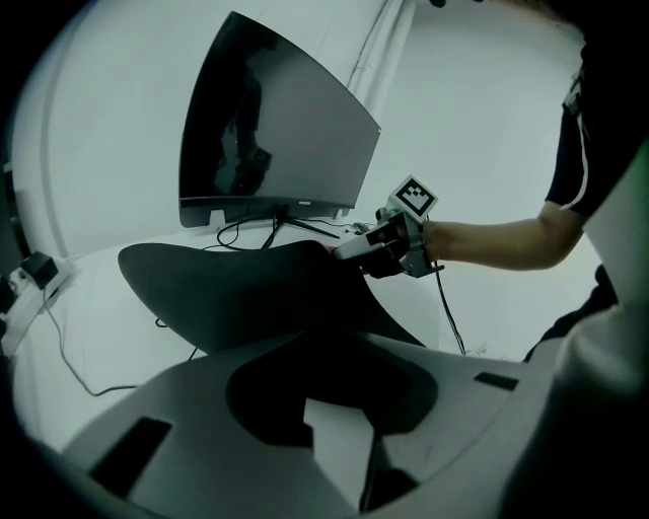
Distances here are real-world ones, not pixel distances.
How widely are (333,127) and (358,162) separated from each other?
200 millimetres

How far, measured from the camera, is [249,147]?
24.3 centimetres

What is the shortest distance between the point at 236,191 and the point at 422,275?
1.245ft

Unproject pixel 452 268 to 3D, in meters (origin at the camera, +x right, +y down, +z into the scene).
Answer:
(0.821, 0.070, 0.834)

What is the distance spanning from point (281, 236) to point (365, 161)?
44.9cm

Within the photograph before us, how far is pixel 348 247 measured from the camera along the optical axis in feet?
0.771

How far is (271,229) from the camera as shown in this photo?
463 millimetres

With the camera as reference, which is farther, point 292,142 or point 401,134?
point 401,134

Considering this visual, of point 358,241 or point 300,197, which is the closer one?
point 358,241

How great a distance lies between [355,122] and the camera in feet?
1.289

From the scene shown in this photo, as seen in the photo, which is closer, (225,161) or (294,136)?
(225,161)

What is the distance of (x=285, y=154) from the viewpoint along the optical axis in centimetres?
30.8

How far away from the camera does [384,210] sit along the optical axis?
0.268 meters

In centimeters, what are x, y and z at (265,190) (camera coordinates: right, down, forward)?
(-14.2, -15.6, 32.3)

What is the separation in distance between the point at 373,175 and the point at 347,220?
0.389m

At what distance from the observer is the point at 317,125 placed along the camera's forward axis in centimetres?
31.7

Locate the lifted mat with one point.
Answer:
(243, 286)

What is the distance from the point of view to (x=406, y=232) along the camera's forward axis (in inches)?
8.36
